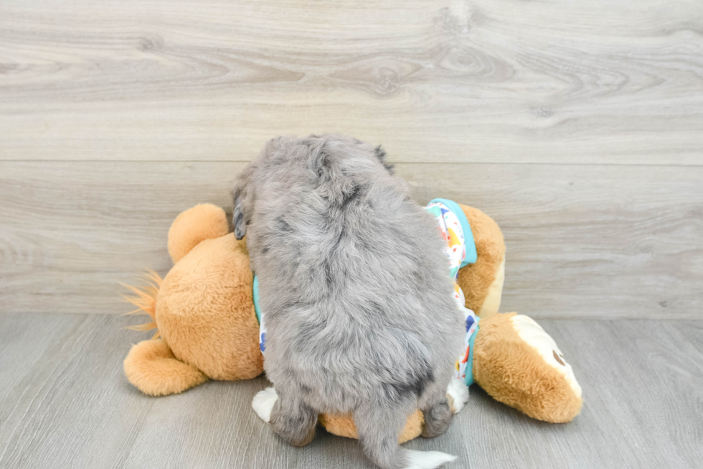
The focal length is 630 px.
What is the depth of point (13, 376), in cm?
60.3
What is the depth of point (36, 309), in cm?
70.0
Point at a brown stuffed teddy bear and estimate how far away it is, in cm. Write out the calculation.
Location: (232, 326)
Edge pixels: (131, 301), (569, 365)
Apparent size = sqrt((569 - 131)**2 + (365 - 301)**2) = 443 px
Actual size ~ 40.3 cm
Distance = focal length * actual size / apparent size = 630 * 40.3 / 443 = 57.3 cm
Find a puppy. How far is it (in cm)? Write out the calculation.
Location: (348, 296)
Edge pixels: (305, 138), (399, 468)
Apparent size = sqrt((399 - 305)**2 + (468 - 138)**2) = 343 px
Actual size ~ 25.5 cm
Distance = focal length * actual size / apparent size = 630 * 25.5 / 343 = 46.8 cm
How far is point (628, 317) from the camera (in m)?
0.693
